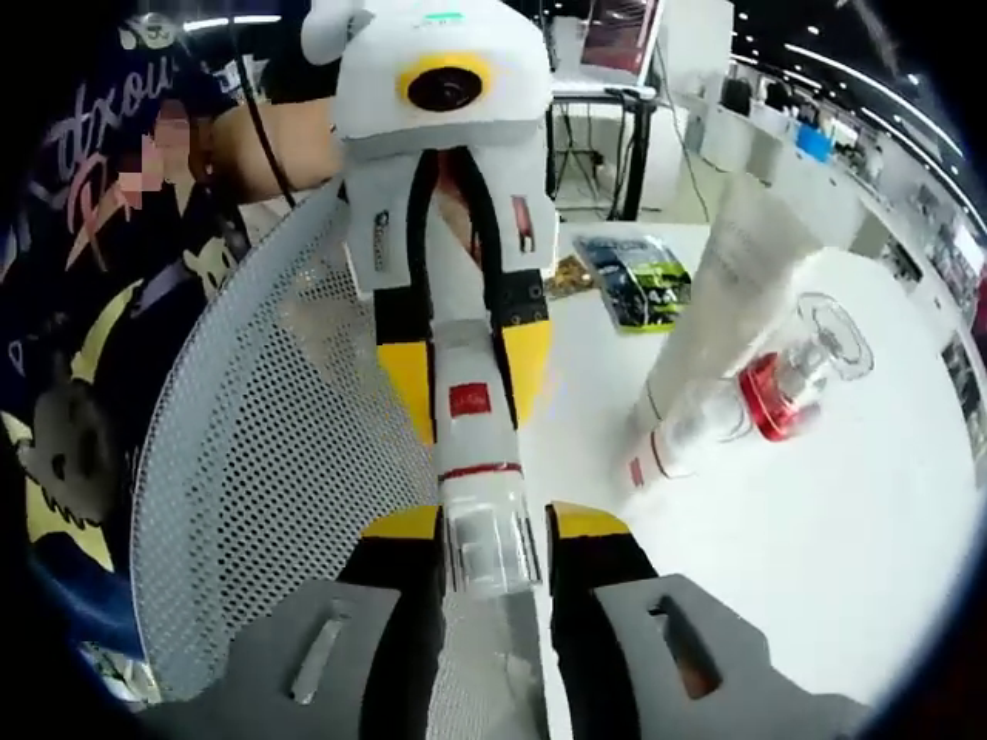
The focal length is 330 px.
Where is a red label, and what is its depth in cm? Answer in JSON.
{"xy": [468, 400], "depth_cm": 11.9}
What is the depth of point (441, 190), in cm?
14.6
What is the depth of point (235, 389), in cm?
10.2
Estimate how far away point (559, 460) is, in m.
0.217
